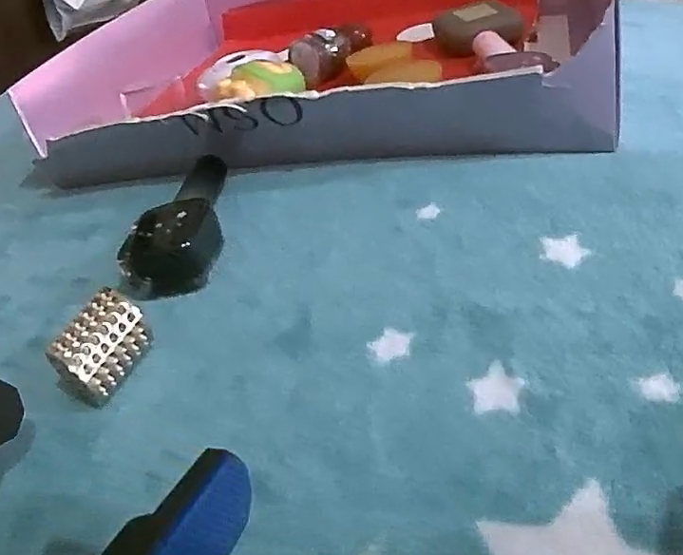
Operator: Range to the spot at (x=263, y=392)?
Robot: ~6.2 inches
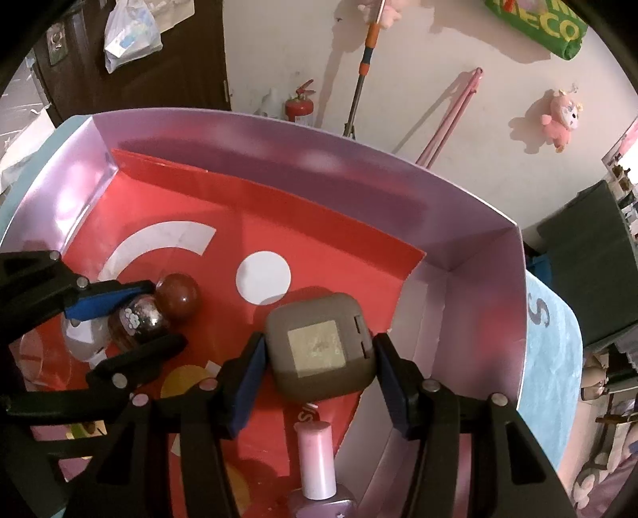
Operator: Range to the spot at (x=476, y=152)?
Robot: ~30.8 inches
